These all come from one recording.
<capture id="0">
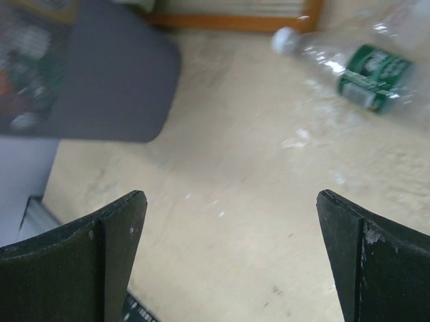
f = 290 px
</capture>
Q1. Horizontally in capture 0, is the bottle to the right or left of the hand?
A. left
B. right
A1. B

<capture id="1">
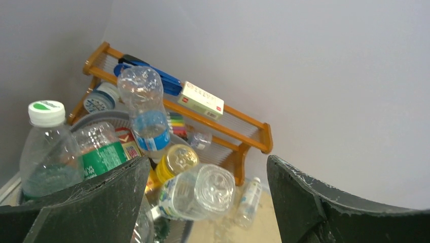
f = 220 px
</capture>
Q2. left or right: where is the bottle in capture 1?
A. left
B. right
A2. A

